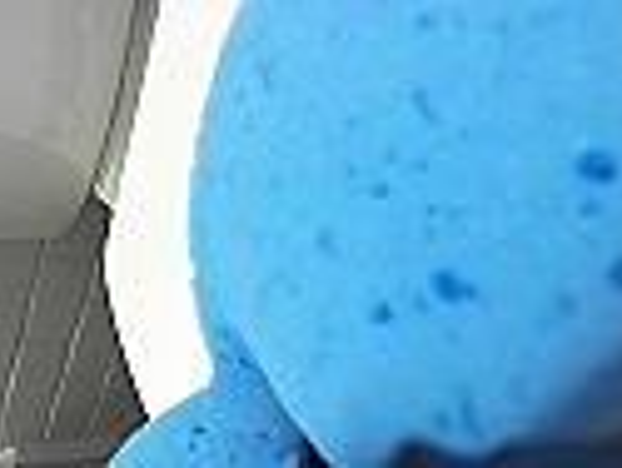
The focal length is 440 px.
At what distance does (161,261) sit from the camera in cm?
26.5

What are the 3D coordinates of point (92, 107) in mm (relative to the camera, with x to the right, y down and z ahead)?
(-198, -115, 379)

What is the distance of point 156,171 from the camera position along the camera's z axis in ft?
0.89

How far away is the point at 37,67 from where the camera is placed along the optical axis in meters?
0.34

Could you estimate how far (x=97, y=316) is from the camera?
0.73 meters

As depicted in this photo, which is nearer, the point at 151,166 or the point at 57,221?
the point at 151,166

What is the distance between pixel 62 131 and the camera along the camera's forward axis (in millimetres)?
375

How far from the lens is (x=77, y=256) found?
658 mm

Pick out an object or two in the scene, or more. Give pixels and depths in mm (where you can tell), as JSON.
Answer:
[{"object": "lid", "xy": [161, 251], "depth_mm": 266}, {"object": "sponge", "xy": [430, 211]}]

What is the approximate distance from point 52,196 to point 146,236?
19.4cm

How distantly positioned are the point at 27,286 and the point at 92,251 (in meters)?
0.10

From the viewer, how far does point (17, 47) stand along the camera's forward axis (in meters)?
0.33

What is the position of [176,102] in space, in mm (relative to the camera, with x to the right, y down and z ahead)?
(-82, -80, 259)

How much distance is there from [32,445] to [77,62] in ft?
2.46

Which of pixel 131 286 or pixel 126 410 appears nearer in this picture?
pixel 131 286

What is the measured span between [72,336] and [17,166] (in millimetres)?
442

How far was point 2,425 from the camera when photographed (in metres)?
0.71

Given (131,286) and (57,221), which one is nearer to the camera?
(131,286)
